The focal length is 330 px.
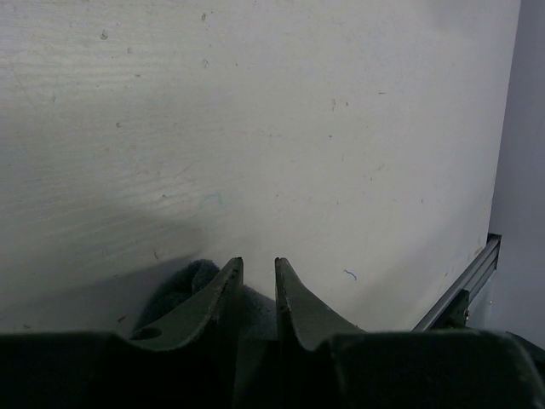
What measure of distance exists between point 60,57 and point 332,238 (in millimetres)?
188

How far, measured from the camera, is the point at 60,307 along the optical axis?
0.401 ft

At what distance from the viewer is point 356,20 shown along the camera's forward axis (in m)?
0.216

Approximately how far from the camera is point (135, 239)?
5.44 inches

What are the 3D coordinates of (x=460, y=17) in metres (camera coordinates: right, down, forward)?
(0.186, -0.194, 0.335)

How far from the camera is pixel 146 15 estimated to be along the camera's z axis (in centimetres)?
12.5

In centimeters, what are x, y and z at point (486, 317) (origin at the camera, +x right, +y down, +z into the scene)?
(44.1, 23.3, 69.4)

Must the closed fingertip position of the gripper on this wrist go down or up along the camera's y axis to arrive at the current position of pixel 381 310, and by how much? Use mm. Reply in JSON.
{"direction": "down", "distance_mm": 77}

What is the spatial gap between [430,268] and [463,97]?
20.6 centimetres

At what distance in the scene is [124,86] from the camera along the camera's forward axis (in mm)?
125

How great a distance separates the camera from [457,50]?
1.138 feet

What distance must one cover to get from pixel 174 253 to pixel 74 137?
2.50 inches

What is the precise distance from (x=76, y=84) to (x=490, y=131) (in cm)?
54.4

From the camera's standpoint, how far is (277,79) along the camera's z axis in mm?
178

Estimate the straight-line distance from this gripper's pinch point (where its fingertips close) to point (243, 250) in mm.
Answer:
36

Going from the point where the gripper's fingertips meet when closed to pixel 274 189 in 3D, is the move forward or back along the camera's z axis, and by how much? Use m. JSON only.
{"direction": "forward", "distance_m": 0.042}

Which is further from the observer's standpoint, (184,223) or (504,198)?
(504,198)

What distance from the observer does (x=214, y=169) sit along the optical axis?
0.160m

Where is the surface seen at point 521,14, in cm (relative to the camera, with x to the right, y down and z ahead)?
(38.7, -30.7, 52.3)

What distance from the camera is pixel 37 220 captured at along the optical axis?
112mm

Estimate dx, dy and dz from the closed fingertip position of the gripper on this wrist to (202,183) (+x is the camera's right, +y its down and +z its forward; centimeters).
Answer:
(-2.7, -3.6, 0.8)

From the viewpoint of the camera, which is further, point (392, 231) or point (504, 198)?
point (504, 198)

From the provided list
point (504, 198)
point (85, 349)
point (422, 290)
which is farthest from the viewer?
point (504, 198)

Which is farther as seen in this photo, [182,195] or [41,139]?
[182,195]

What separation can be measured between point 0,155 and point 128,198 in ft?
0.139

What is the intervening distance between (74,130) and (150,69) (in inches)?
1.48

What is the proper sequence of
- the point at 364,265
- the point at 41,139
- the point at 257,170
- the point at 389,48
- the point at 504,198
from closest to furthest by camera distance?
the point at 41,139
the point at 257,170
the point at 389,48
the point at 364,265
the point at 504,198
